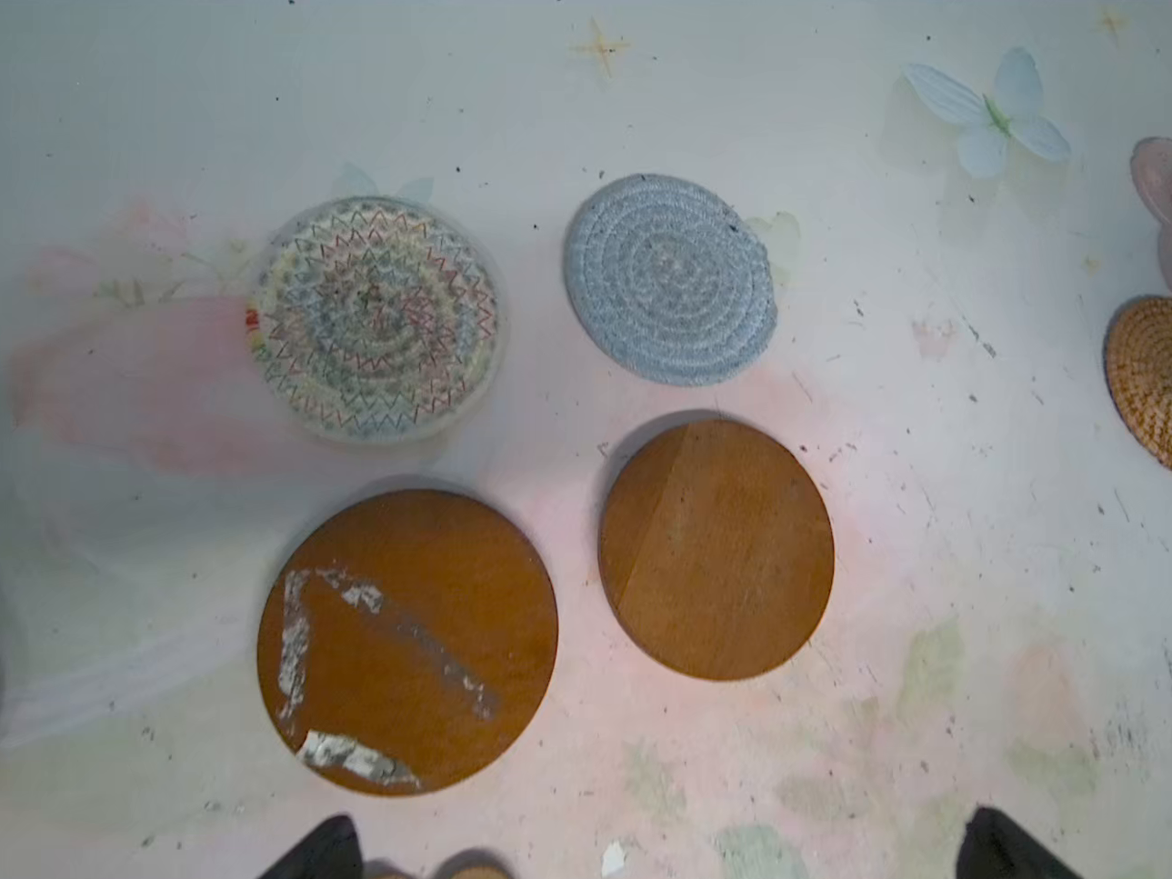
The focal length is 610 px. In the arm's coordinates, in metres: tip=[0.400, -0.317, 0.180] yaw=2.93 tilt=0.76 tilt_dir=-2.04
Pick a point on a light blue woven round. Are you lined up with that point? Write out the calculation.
Light blue woven round: at (670, 278)
Going straight down, the gripper lands at: (557, 727)
Gap right in the image: about 0.047 m
Gap up in the image: about 0.194 m
Image right, in the arm's axes = (cos(yaw), sin(yaw)) = (cos(2.93), sin(2.93)) = (-0.978, 0.210)
Image up, in the arm's axes = (-sin(yaw), cos(yaw)) = (-0.210, -0.978)
Move = gap right * image right + gap up * image up = 0.047 * (-0.978, 0.210) + 0.194 * (-0.210, -0.978) = (-0.087, -0.180) m
New position = tip + move = (0.400, -0.317) + (-0.087, -0.180) = (0.313, -0.497) m
Distance to move = sqrt((-0.087)^2 + (-0.180)^2) = 0.200 m
Lined up (within 0.02 m)? 0.200 >= 0.02, so no
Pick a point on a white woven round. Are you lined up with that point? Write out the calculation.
White woven round: at (375, 319)
Going straight down, the gripper lands at: (557, 727)
Gap right in the image: about -0.085 m
Gap up in the image: about 0.159 m
Image right, in the arm's axes = (cos(yaw), sin(yaw)) = (cos(2.93), sin(2.93)) = (-0.978, 0.210)
Image up, in the arm's axes = (-sin(yaw), cos(yaw)) = (-0.210, -0.978)
Move = gap right * image right + gap up * image up = -0.085 * (-0.978, 0.210) + 0.159 * (-0.210, -0.978) = (0.050, -0.173) m
New position = tip + move = (0.400, -0.317) + (0.050, -0.173) = (0.450, -0.490) m
Distance to move = sqrt(0.050^2 + (-0.173)^2) = 0.180 m
Lined up (within 0.02 m)? 0.180 >= 0.02, so no
